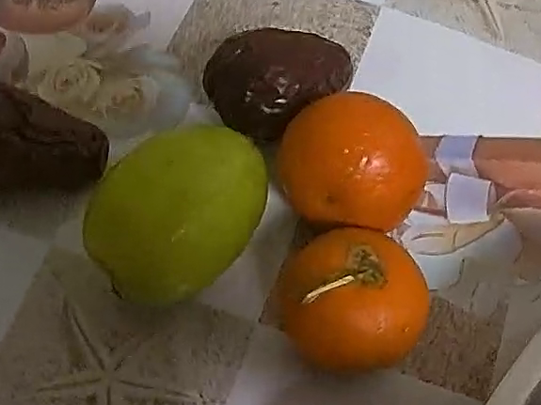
Question: Is the dark brown fruit near (264, 75) farther from the camera than the green fruit near (176, 211), or is it the other way around?
Answer: The dark brown fruit.

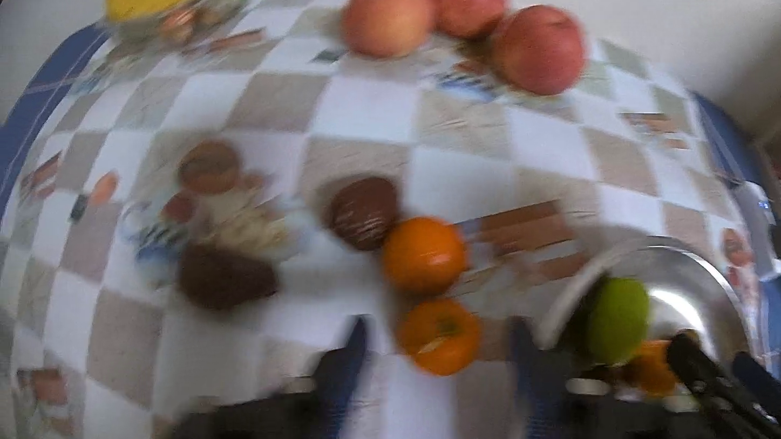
Question: Is the shiny steel bowl near (690, 294) farther from the camera than the dark brown fruit near (364, 212), or is it the other way around?
Answer: The shiny steel bowl.

